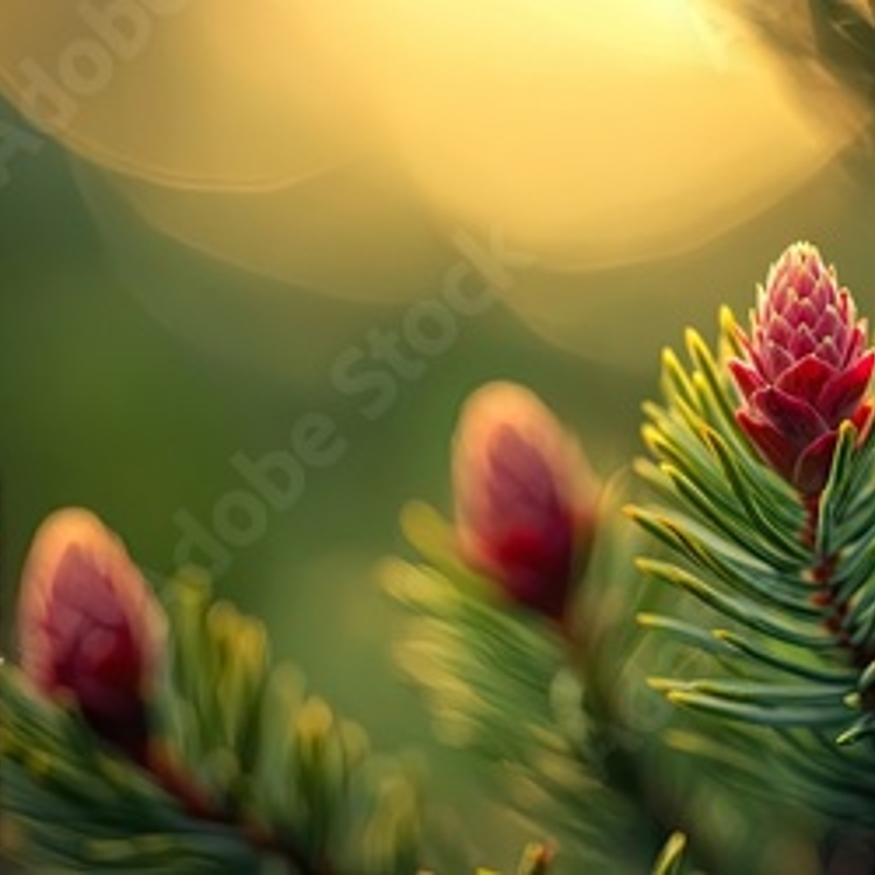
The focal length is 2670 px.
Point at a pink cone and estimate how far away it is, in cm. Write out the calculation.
Position in the image: (803, 369)
Endpoints: (799, 491), (806, 243)
Span in pixels = √((806 - 799)² + (491 - 243)²) = 248 px
Real span ≈ 2.5 cm
Distance from the camera = focal length × real span / span in pixels = 2670 × 2.5 / 248 = 26.9 cm
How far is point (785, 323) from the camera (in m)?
0.27
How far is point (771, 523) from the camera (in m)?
0.27
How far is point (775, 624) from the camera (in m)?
0.27
